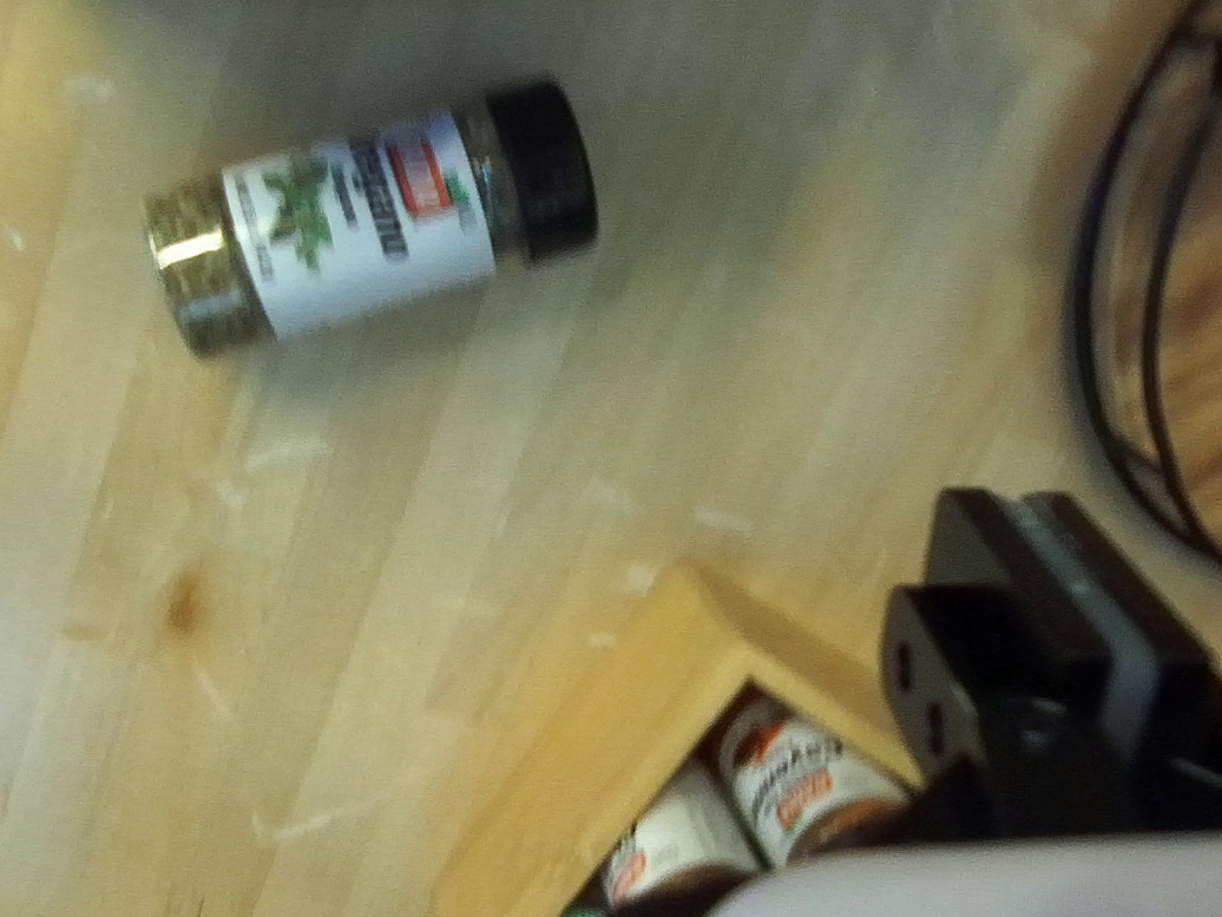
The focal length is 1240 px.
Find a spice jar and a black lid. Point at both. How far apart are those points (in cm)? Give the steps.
Spice jar: pixel (334, 229), depth ~ 30.2 cm
Black lid: pixel (538, 136), depth ~ 30.6 cm
Gap across the image ~ 5.5 cm
Depth gap = 30.6 - 30.2 = 0.4 cm
Distance = sqrt(gap across the image**2 + depth gap**2) = sqrt(5.5**2 + 0.4**2) = 5.5 cm
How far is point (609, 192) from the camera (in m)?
0.346
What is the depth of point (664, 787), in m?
0.363
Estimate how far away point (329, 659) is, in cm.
38.7
